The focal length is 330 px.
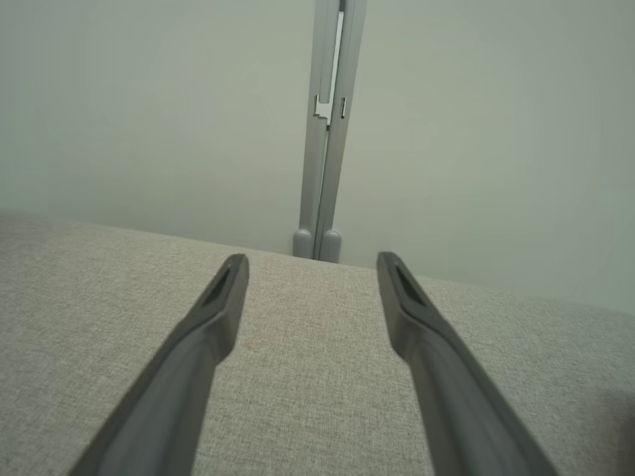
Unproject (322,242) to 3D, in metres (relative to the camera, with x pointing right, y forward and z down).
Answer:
(0.010, 0.656, 0.008)

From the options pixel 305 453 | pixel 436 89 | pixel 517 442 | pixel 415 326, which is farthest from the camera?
pixel 436 89

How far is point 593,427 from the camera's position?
0.635 feet

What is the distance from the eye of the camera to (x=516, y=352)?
245 millimetres

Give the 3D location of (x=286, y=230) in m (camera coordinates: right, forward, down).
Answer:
(-0.062, 0.661, -0.016)

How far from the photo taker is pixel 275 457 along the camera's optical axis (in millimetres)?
154

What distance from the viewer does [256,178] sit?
0.619 m

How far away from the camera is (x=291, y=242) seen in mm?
674

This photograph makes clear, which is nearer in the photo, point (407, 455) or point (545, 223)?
point (407, 455)

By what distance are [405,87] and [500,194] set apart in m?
0.248

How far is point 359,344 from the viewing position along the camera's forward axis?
9.14 inches

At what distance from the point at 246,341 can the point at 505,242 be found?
1.894 feet

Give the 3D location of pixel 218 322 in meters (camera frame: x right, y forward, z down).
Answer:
(-0.025, 0.080, 0.021)

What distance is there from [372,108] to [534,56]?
24.0cm

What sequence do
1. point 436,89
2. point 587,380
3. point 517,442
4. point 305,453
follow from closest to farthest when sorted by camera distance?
point 517,442
point 305,453
point 587,380
point 436,89

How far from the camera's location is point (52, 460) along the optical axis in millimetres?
137

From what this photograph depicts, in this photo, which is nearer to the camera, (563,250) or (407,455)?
(407,455)

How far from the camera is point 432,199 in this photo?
60.5 centimetres

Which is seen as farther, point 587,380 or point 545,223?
point 545,223

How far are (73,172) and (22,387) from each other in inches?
24.67

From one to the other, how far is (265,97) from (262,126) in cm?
4.6

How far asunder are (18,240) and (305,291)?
29.1 centimetres

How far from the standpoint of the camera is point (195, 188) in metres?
0.639
